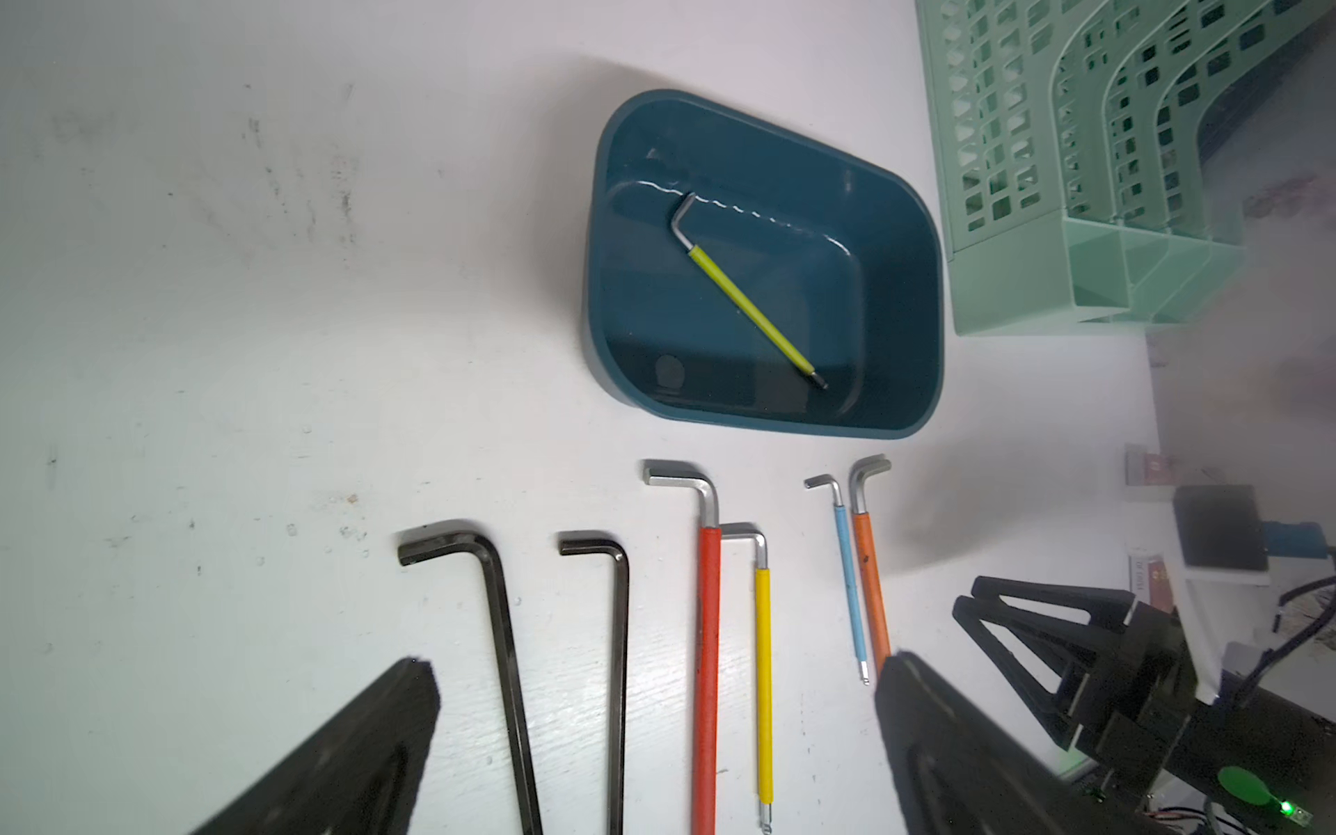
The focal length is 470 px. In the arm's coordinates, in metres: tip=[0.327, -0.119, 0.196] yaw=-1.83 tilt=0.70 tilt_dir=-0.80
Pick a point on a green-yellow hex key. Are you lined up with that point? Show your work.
Green-yellow hex key: at (707, 265)
Spot straight below the gripper: (529, 543)
Offset right in the picture ≈ 0.109 m
Offset up in the picture ≈ 0.165 m
Picture right, in the arm's axes = (cos(yaw), sin(yaw)) = (cos(-1.83), sin(-1.83)) = (-0.256, -0.967)
Picture up, in the arm's axes = (-sin(yaw), cos(yaw)) = (0.967, -0.256)
Move = offset right * picture right + offset up * picture up = 0.109 * (-0.256, -0.967) + 0.165 * (0.967, -0.256) = (0.132, -0.148) m
Goal = tip + move = (0.327, -0.119) + (0.132, -0.148) = (0.459, -0.267) m
Distance to move = sqrt(0.132^2 + (-0.148)^2) = 0.198 m
Lined up (within 0.02 m)? 0.198 >= 0.02, so no
